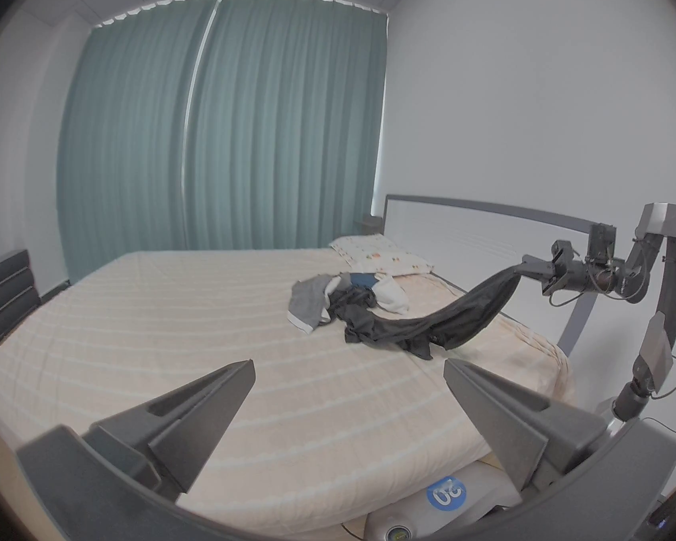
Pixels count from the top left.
the spot at (320, 349) camera depth - 55 cm
the spot at (320, 349) to the spot at (186, 168) straight line - 180 cm
depth reading for the spot at (349, 122) - 161 cm
the spot at (186, 168) camera range - 137 cm
camera range to the spot at (451, 414) - 35 cm
